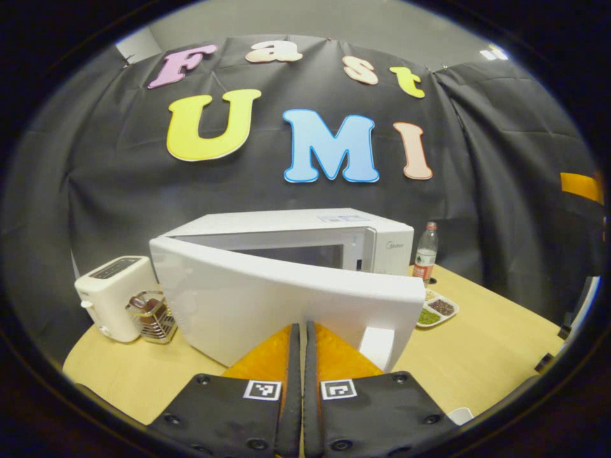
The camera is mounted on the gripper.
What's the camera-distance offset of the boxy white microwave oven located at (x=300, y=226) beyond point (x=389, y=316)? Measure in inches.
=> 8.0in.
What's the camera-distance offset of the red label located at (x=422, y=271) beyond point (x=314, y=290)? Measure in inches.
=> 16.0in.
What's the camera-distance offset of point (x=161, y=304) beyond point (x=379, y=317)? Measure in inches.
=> 8.7in.
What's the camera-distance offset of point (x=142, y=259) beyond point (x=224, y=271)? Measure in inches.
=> 9.4in.
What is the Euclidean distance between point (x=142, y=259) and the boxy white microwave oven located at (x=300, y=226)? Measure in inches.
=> 17.5in.
